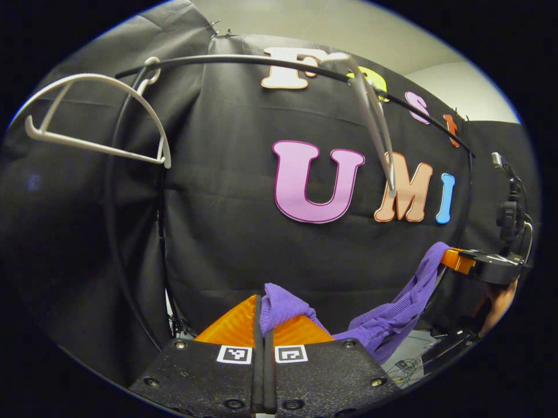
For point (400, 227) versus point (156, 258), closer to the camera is point (156, 258).
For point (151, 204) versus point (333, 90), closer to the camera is point (151, 204).
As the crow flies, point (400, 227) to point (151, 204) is 89 centimeters.
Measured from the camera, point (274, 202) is 58 centimeters away.
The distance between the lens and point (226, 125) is 52 centimeters.
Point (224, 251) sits 55 centimeters from the camera.
